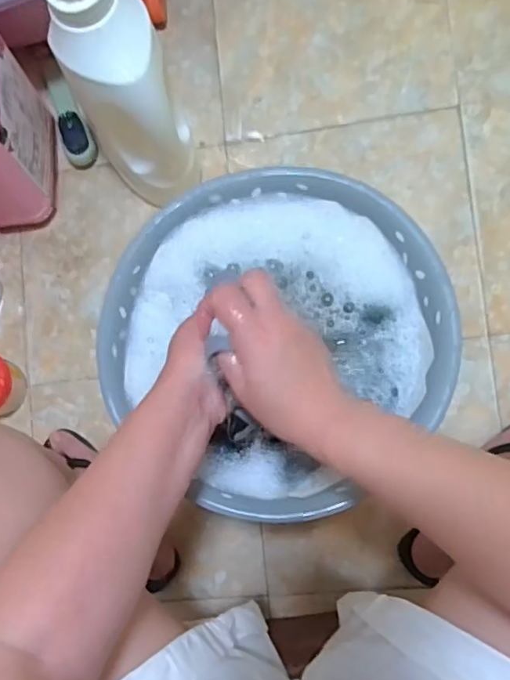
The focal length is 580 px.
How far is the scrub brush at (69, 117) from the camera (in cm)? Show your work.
Edges: (49, 80), (88, 168)
Real span across the line of sight ≈ 11.7 cm
Apparent span = √((88 - 49)² + (168 - 80)²) = 96 px
Depth = focal length × real span / apparent span = 580 × 11.7 / 96 = 70.7 cm
